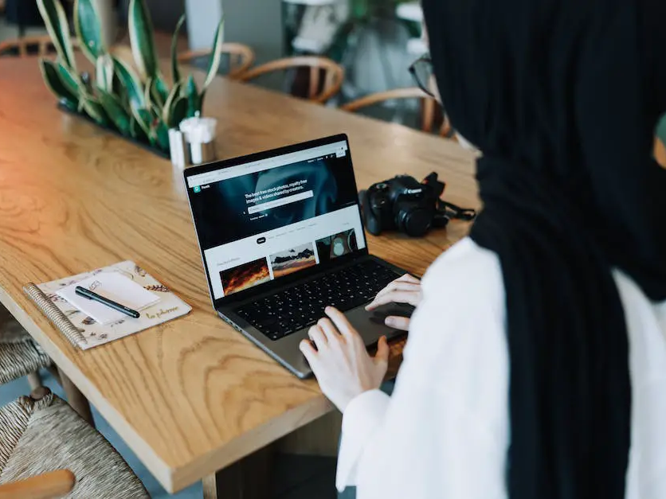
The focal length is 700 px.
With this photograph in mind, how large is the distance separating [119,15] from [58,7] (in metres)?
5.86

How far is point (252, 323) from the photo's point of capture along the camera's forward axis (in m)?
1.03

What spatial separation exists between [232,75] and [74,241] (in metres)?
2.03

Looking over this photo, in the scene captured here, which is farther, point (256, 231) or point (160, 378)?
point (256, 231)

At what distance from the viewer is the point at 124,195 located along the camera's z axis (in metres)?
1.58

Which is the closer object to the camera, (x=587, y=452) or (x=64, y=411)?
(x=587, y=452)

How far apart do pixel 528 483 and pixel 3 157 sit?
1.60 metres

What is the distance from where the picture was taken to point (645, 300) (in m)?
0.73

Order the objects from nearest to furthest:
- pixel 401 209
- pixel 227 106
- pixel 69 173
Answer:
pixel 401 209
pixel 69 173
pixel 227 106

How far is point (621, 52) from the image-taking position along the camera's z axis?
612mm

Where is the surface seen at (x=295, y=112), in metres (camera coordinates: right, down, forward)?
(-0.12, -0.45, 2.28)

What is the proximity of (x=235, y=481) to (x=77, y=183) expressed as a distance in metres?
0.83

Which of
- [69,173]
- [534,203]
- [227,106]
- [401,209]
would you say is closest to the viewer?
[534,203]

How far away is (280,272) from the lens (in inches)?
44.1

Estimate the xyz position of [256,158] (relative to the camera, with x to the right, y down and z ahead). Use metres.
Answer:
(-0.12, -0.14, 1.08)

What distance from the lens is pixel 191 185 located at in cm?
102

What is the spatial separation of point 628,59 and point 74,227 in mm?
1100

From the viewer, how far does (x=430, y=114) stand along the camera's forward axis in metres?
2.52

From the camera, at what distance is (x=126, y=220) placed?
143 cm

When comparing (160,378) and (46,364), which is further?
(46,364)

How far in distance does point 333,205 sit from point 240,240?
184 millimetres

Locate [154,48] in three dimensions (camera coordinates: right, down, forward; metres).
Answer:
(-0.49, -0.56, 1.92)

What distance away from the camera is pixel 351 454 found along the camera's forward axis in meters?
0.85
